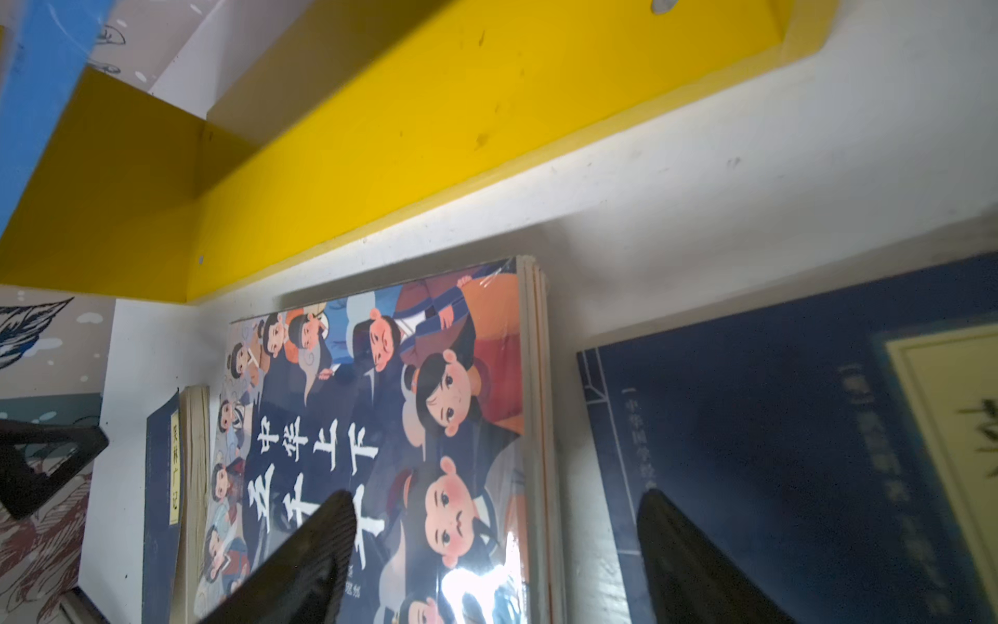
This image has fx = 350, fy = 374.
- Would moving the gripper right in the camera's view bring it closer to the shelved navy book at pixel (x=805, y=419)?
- Yes
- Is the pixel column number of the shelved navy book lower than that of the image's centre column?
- No
